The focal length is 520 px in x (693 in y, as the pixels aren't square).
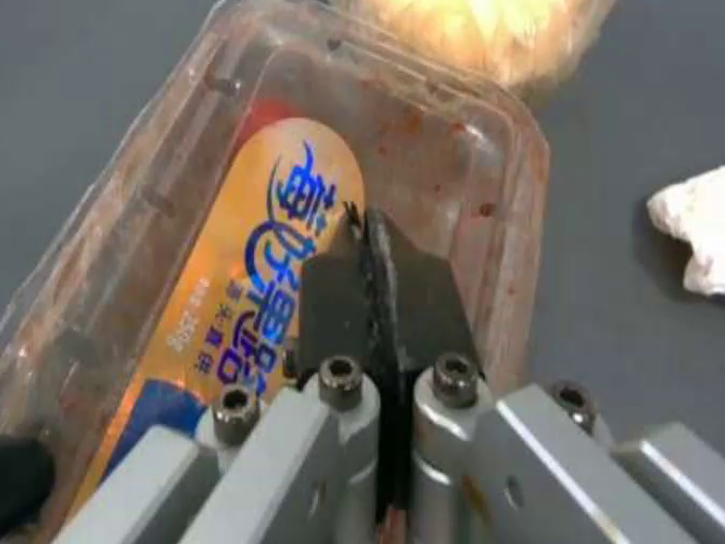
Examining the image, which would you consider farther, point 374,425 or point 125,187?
point 125,187

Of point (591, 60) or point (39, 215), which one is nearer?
point (39, 215)

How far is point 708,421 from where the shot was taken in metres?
0.143

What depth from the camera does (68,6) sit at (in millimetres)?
198

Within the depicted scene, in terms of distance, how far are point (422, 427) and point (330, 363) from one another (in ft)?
0.060

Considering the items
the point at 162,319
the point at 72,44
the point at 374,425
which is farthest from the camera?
the point at 72,44

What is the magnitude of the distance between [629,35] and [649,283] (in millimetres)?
88

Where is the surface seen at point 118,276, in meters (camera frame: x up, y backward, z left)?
(-0.001, -0.147, 0.072)

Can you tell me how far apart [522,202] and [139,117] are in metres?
0.130

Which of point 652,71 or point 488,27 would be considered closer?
point 488,27

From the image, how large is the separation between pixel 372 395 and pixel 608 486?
39mm

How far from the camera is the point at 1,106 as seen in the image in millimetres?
174

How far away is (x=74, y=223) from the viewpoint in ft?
0.506

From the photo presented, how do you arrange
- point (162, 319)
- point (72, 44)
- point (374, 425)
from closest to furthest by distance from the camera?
point (374, 425) → point (162, 319) → point (72, 44)

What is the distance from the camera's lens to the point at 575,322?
0.153 meters

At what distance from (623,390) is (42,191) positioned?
0.587 feet

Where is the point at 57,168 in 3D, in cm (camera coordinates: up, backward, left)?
(2.6, -16.4, 10.2)

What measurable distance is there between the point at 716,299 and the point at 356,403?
12.3cm

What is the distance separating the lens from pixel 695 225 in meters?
0.154

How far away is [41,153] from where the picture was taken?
166 millimetres

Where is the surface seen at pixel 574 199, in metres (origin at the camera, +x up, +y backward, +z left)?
(0.018, -0.171, -0.067)

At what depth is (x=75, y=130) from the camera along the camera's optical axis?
0.562ft

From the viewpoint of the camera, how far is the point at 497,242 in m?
0.161
